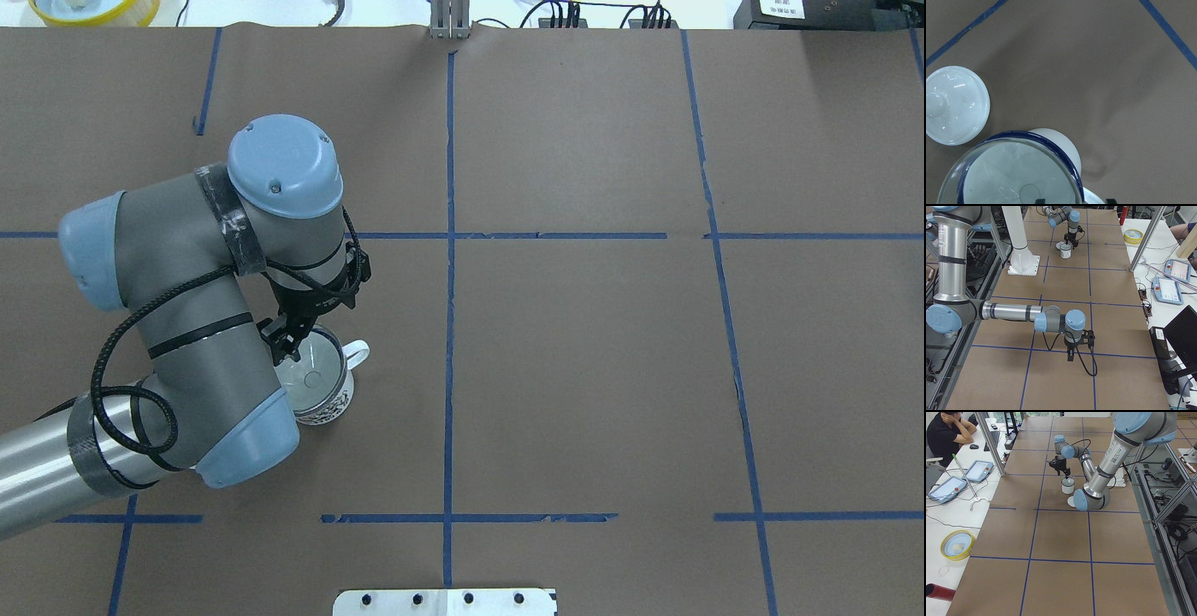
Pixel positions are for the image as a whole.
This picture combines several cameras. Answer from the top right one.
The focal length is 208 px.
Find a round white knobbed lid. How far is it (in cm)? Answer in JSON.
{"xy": [956, 106], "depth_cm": 25.5}
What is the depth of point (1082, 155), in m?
0.26
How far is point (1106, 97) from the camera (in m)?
0.25
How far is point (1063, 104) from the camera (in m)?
0.26
